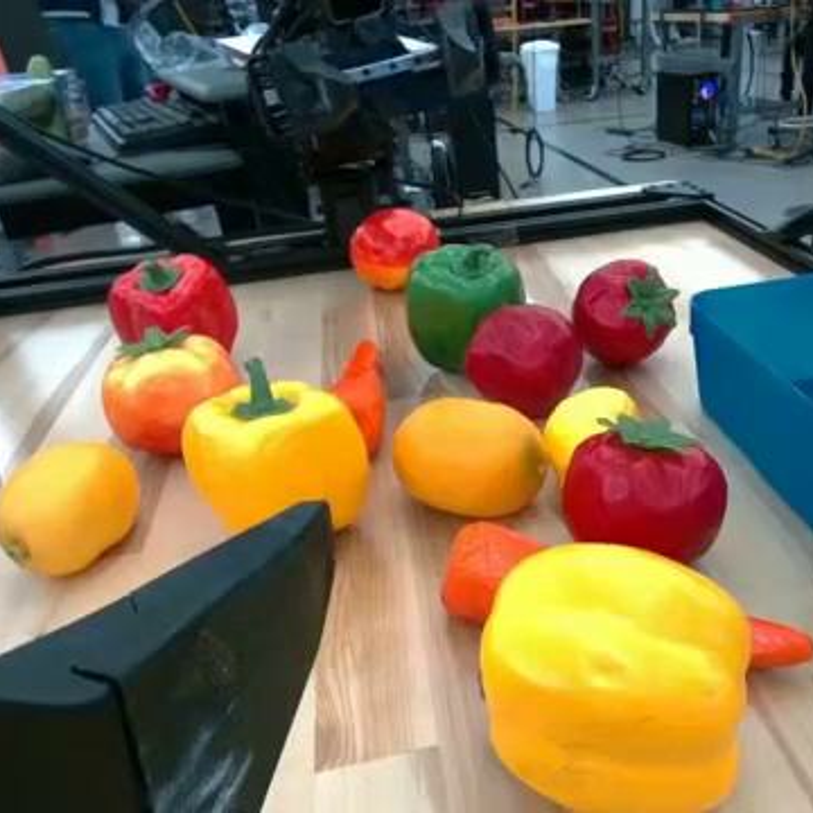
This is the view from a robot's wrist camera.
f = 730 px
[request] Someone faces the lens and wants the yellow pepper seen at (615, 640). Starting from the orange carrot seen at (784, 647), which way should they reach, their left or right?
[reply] Right
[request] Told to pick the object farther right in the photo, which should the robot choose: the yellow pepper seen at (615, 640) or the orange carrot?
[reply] The orange carrot
